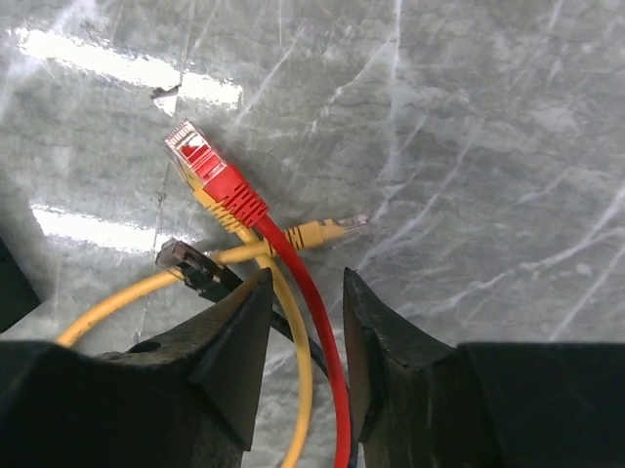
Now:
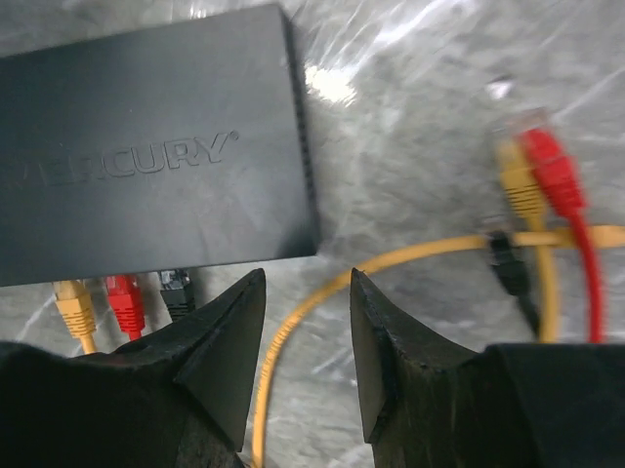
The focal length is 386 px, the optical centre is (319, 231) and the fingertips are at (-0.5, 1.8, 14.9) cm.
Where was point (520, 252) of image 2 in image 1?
[228, 270]
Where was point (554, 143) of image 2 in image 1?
[210, 155]
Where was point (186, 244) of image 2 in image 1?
out of view
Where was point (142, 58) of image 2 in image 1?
out of view
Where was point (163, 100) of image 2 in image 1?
out of view
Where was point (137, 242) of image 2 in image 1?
out of view
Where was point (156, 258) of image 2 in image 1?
out of view
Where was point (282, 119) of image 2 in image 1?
out of view
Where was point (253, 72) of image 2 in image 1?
out of view
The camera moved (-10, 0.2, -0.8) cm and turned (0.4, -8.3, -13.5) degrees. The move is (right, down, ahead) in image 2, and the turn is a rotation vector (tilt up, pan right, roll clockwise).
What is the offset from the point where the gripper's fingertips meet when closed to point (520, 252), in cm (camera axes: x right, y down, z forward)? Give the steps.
Match in image 1: (228, 270)
Lens distortion: small
Without the rotation = (228, 270) rotated by (-0.4, 8.3, 13.5) degrees = (278, 256)
Shift in x = 278 - 520 = -242 px
Pixels from centre = 278 - 319 = -41 px
Depth = (focal length * move right - pixels from centre * move ahead) / shift = (386 * (-10) - (-41) * (-0.8)) / (-242) = (-3860 - 32.8) / (-242) = -3892.8 / (-242) = 16.1 cm
Right of the camera = (x - centre x) * depth / focal length = (520 - 319) * 16.1 / 386 = 8.4 cm
Down from the camera = (y - centre y) * depth / focal length = (252 - 231) * 16.1 / 386 = 0.9 cm
From the fingertips = (right, down, depth) - fingertips = (8.4, 0.9, 16.1) - (-0.5, 1.8, 14.9) = (8.9, -0.9, 1.2) cm
Would closing now pinch that exact spot? no
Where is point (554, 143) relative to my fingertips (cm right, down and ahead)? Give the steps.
Match in image 1: (210, 155)
Lens distortion: small
Without the rotation = (210, 155) rotated by (-0.4, 8.3, 13.5) degrees = (288, 143)
Shift in x = 288 - 554 = -266 px
Pixels from centre = 288 - 319 = -31 px
Depth = (focal length * move right - pixels from centre * move ahead) / shift = (386 * (-10) - (-31) * (-0.8)) / (-266) = (-3860 - 24.8) / (-266) = -3884.8 / (-266) = 14.6 cm
Right of the camera = (x - centre x) * depth / focal length = (554 - 319) * 14.6 / 386 = 8.9 cm
Down from the camera = (y - centre y) * depth / focal length = (143 - 231) * 14.6 / 386 = -3.3 cm
From the fingertips = (right, down, depth) - fingertips = (8.9, -3.3, 14.6) - (-0.5, 1.8, 14.9) = (9.4, -5.1, -0.3) cm
Would closing now pinch that exact spot? no
